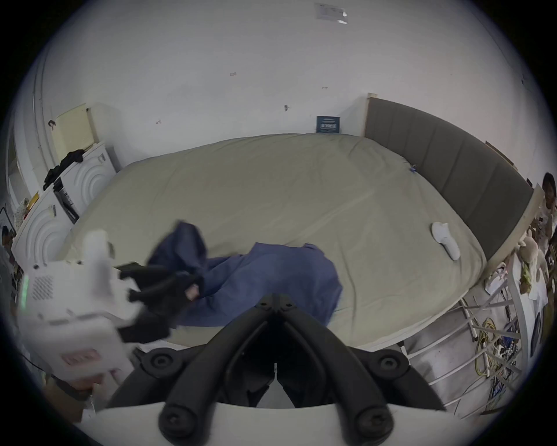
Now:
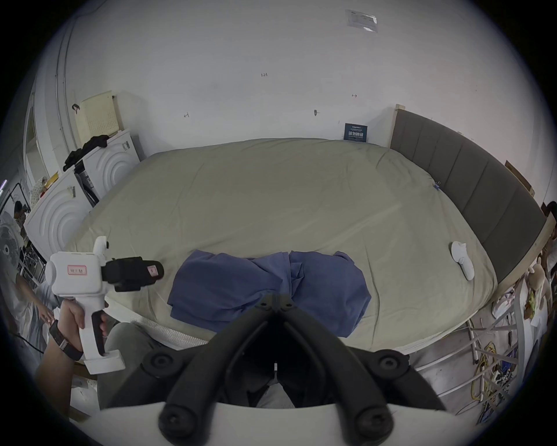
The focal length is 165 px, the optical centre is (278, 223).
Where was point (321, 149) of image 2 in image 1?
[292, 143]
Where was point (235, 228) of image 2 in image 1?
[205, 230]
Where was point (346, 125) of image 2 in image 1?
[318, 117]
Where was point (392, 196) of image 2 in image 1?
[365, 183]
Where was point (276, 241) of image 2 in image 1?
[245, 239]
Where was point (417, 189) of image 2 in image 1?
[391, 174]
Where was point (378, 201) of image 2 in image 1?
[350, 189]
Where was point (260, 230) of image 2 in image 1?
[229, 229]
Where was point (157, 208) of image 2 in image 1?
[133, 218]
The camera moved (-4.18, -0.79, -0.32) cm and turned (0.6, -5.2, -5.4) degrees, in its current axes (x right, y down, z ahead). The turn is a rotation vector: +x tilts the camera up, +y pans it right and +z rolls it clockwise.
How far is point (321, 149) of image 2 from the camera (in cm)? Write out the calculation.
In image 1: (292, 143)
Lens distortion: too large to triangulate
Depth by eye ≈ 83.6 cm
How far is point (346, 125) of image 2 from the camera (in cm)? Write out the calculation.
In image 1: (318, 117)
Lens distortion: too large to triangulate
Depth by eye ≈ 98.8 cm
